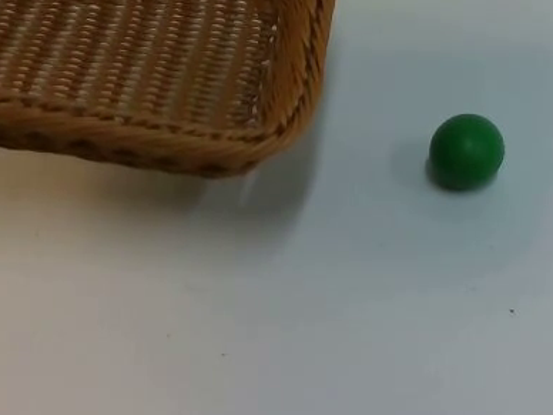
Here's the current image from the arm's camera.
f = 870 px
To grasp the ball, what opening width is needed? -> I'd estimate 1.7 inches.
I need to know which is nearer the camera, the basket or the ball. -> The closer one is the ball.
